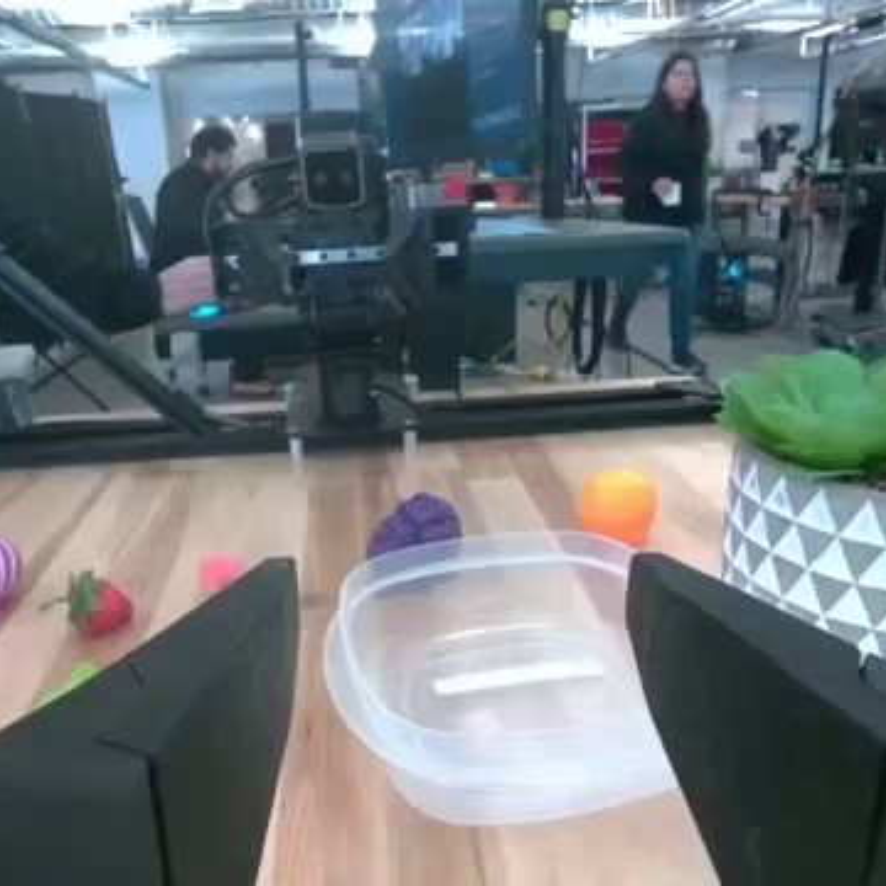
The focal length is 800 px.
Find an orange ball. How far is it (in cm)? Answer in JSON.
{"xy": [618, 503], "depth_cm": 53.0}
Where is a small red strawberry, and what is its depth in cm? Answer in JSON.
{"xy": [99, 604], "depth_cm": 45.9}
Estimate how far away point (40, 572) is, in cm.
55.0
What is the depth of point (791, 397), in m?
0.339
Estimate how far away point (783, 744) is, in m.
0.071
